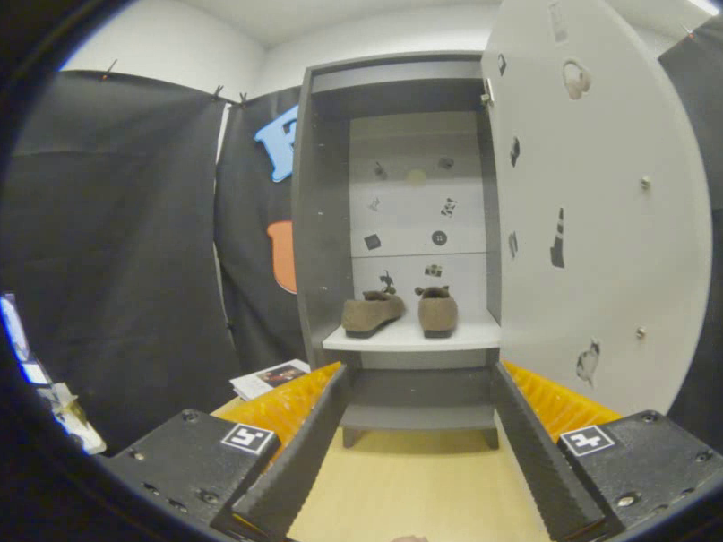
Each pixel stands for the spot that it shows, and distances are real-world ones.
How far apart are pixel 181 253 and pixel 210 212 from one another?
0.247 metres

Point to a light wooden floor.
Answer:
(419, 484)

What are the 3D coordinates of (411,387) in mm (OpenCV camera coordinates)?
(108, 319, 643)

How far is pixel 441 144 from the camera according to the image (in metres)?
0.702

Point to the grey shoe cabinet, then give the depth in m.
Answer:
(317,224), 0.584 m

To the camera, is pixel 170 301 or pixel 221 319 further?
pixel 221 319

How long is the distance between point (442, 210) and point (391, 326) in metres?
0.357

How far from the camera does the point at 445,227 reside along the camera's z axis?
0.715 meters

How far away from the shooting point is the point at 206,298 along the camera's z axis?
3.662 feet

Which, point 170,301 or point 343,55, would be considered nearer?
point 170,301

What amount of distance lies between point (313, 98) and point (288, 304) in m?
0.829

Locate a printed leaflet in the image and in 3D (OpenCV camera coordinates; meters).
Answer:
[271,376], at (-0.290, 0.365, 0.820)

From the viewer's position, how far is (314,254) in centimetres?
56.2

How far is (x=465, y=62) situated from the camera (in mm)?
429

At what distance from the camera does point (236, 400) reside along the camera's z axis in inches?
32.15

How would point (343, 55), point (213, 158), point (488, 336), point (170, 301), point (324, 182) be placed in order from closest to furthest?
point (488, 336), point (324, 182), point (170, 301), point (213, 158), point (343, 55)

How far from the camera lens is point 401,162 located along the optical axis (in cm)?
73.5

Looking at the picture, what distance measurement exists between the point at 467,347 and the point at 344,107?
69.7 centimetres

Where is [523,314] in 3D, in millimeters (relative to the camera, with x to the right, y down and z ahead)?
(202, 65, 327)

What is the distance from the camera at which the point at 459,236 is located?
0.706 m
